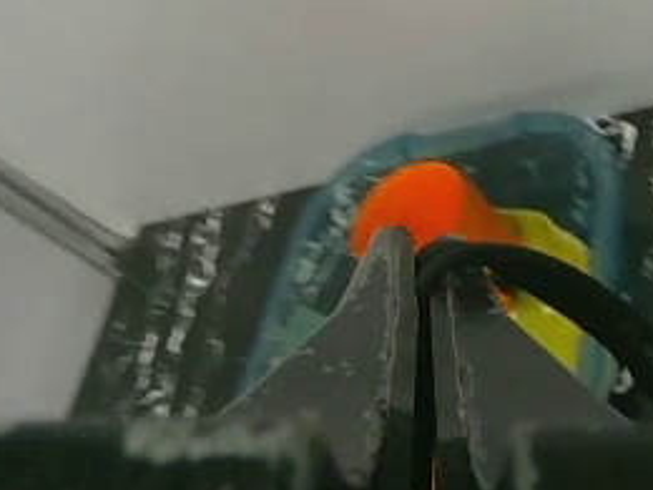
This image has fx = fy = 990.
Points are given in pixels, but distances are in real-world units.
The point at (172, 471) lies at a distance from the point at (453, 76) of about 686 mm.
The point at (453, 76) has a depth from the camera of 702 mm.
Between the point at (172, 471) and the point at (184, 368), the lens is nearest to the point at (172, 471).
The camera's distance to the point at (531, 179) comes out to 658 mm.
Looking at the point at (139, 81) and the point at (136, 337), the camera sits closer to the point at (139, 81).
